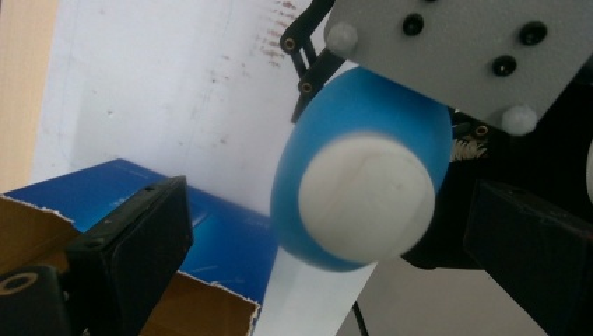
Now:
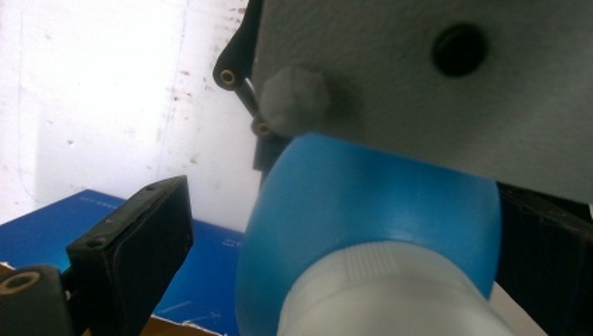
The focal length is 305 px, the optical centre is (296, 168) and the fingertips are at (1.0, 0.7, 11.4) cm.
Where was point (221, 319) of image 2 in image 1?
[245, 285]
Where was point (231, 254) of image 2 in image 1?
[252, 231]
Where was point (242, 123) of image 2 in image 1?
[275, 108]
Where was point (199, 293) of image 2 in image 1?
[224, 260]
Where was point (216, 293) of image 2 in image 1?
[239, 262]
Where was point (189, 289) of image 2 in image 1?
[215, 255]
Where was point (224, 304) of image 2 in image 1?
[247, 272]
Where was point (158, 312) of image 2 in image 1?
[190, 271]
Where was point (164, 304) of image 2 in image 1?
[193, 265]
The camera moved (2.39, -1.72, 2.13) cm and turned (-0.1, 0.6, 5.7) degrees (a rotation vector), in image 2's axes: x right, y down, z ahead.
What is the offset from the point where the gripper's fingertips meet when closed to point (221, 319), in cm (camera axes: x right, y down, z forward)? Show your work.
In image 1: (245, 285)
Lens distortion: small
Without the rotation = (245, 285) rotated by (0.1, -0.6, -5.7) degrees = (254, 289)
Shift in x = 254 − 221 = 33 px
Pixels from centre = 254 − 296 = -42 px
Depth = (focal length × move right − pixels from centre × move ahead) / shift = (305 × 2.39 − (-42) × 2.13) / 33 = (728.95 − (-89.46)) / 33 = 818.41 / 33 = 24.8 cm
Right of the camera ≈ -6.2 cm
Down from the camera ≈ 12.4 cm
From the fingertips = (right, down, depth) − fingertips = (-6.2, 12.4, 24.8) − (1.0, 0.7, 11.4) = (-7.2, 11.7, 13.4) cm
Between the fingers? no
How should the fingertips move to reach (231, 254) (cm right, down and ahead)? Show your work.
In image 1: (252, 231)
Lens distortion: small
Without the rotation = (252, 231) rotated by (0.1, -0.6, -5.7) degrees = (255, 235)
Shift in x = 255 − 231 = 24 px
Pixels from centre = 255 − 296 = -41 px
Depth = (focal length × move right − pixels from centre × move ahead) / shift = (305 × 2.39 − (-41) × 2.13) / 24 = (728.95 − (-87.33)) / 24 = 816.28 / 24 = 34.0 cm
Right of the camera = (x − centre x) × depth / focal length = (231 − 296) × 34.0 / 305 = -7.2 cm
Down from the camera = (y − centre y) × depth / focal length = (254 − 168) × 34.0 / 305 = 9.6 cm
From the fingertips = (right, down, depth) − fingertips = (-7.2, 9.6, 34.0) − (1.0, 0.7, 11.4) = (-8.2, 8.9, 22.6) cm
Between the fingers? no
